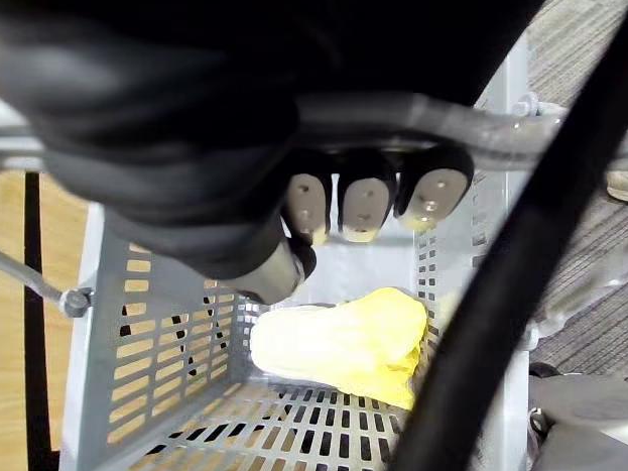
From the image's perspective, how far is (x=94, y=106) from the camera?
0.044 metres

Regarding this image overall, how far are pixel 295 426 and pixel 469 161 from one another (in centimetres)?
26.0

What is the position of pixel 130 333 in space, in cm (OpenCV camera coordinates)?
(-13.3, 7.1, 21.5)

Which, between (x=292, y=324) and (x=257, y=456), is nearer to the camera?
(x=257, y=456)

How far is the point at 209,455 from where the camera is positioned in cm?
21.4

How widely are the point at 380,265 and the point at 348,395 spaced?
0.148 m

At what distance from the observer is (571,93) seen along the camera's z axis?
62.1 centimetres

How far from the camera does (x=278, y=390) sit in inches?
12.20

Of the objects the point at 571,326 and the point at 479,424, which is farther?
the point at 571,326

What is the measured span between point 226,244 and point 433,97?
57mm

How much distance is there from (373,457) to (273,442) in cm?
7.9

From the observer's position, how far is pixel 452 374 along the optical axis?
62mm

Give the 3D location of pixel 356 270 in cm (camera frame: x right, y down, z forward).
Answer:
(5.2, 4.4, 37.2)

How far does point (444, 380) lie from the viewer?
6.3cm

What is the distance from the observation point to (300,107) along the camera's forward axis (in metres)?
0.065

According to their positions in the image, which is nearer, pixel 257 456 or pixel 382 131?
pixel 382 131

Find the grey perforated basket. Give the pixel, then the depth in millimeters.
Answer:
[146, 349], 230 millimeters

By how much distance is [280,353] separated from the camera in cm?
32.7
